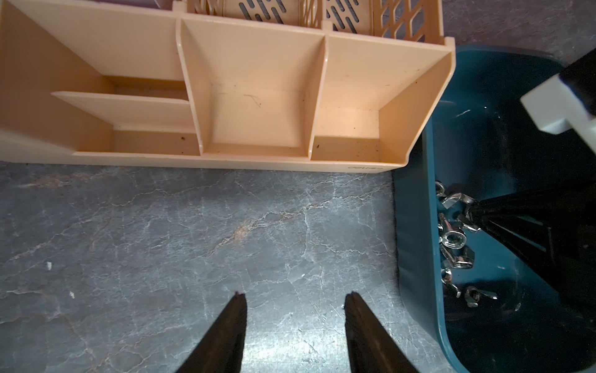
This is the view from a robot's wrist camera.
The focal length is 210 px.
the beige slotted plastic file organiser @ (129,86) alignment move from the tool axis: 14.0 cm left, 7.8 cm up.
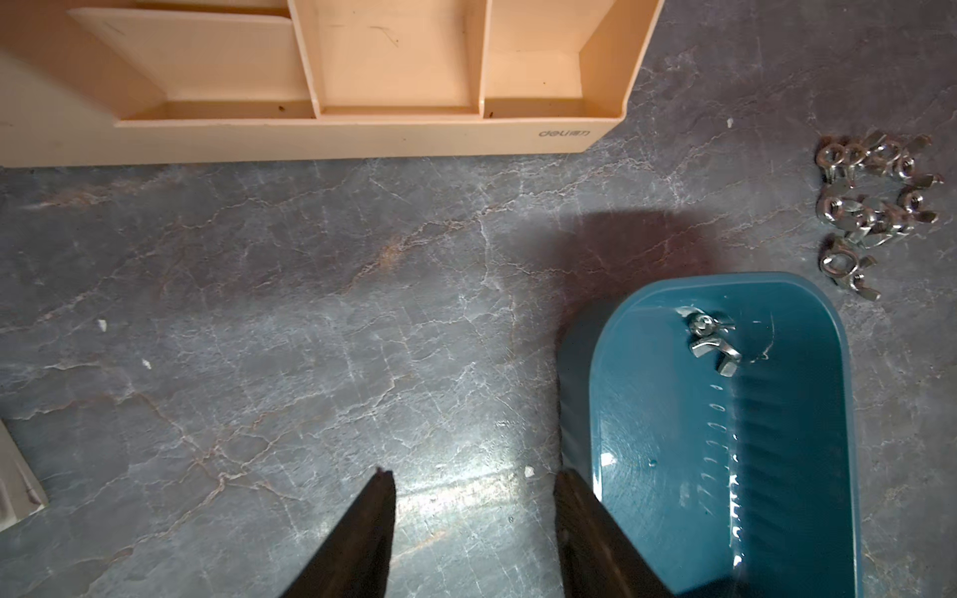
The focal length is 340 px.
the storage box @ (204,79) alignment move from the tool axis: 13.3 cm left, 10.3 cm up.
